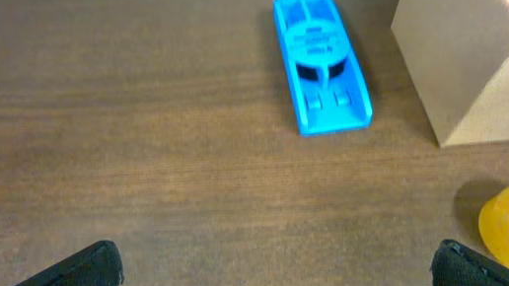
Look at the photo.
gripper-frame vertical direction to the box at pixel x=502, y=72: up
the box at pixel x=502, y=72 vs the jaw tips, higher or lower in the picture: higher
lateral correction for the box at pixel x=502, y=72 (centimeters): 12 to the right
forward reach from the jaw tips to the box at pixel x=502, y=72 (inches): 4
